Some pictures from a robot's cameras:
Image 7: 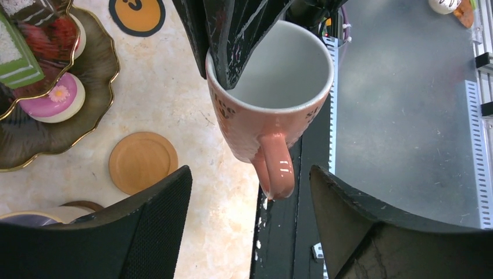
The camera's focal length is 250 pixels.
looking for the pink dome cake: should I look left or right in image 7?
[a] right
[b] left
b

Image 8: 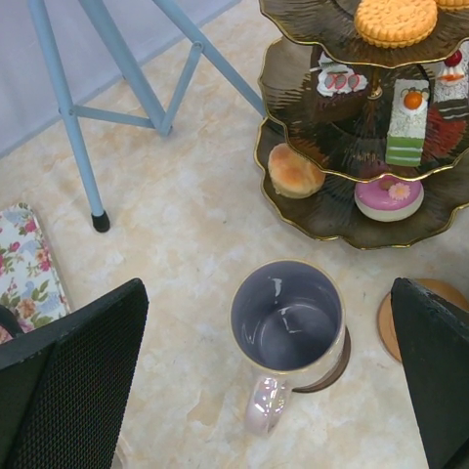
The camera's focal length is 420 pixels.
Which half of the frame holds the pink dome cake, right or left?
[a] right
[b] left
a

